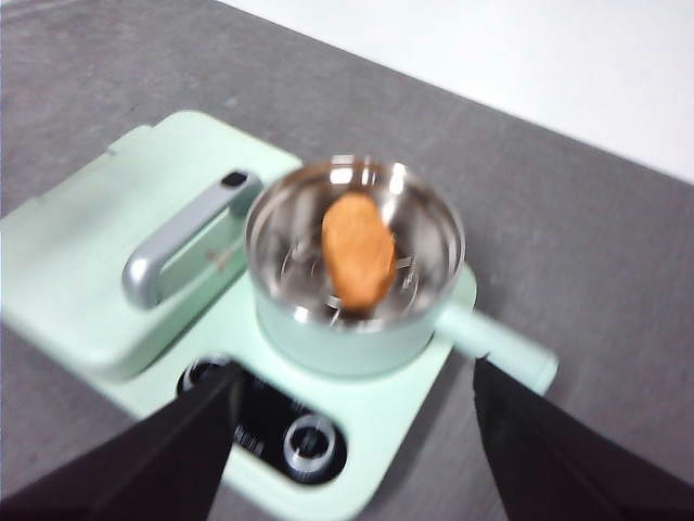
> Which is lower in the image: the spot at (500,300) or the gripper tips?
the gripper tips
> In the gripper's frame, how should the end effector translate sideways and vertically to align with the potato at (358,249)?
0.1 cm to the right / 4.4 cm down
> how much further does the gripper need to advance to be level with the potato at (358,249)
21.3 cm
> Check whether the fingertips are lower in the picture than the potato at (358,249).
yes
